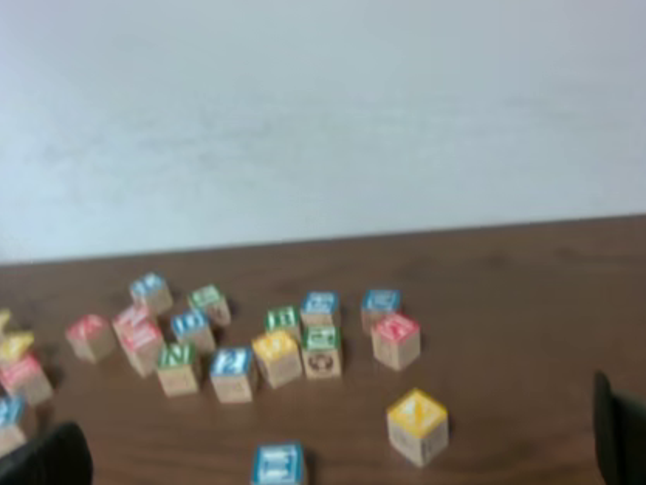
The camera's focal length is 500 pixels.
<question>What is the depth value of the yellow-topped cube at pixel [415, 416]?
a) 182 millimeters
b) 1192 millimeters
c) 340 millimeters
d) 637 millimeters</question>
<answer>c</answer>
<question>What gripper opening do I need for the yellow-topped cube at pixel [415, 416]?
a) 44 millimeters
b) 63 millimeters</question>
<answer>a</answer>
